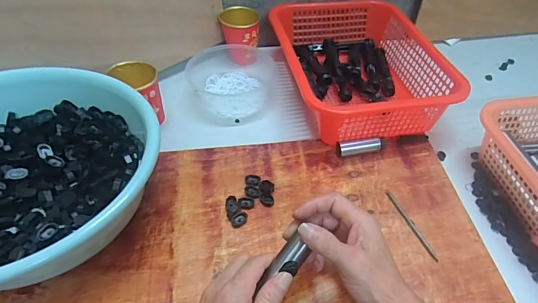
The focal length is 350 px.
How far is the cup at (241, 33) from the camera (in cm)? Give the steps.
Endpoints: (238, 6), (238, 65)
Actual span ≈ 11.0 cm
Span in pixels = 65 - 6 = 59 px
Distance = focal length * actual span / span in pixels = 350 * 11.0 / 59 = 65.3 cm
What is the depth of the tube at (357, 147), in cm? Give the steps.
Endpoints: (335, 150), (386, 143)
Actual span ≈ 7.6 cm
Span in pixels = sqrt((386 - 335)^2 + (150 - 143)^2) = 51 px
Distance = focal length * actual span / span in pixels = 350 * 7.6 / 51 = 52.2 cm
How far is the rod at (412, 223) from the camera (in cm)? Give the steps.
Endpoints: (386, 190), (437, 261)
Actual span ≈ 11.8 cm
Span in pixels = sqrt((437 - 386)^2 + (261 - 190)^2) = 87 px
Distance = focal length * actual span / span in pixels = 350 * 11.8 / 87 = 47.5 cm
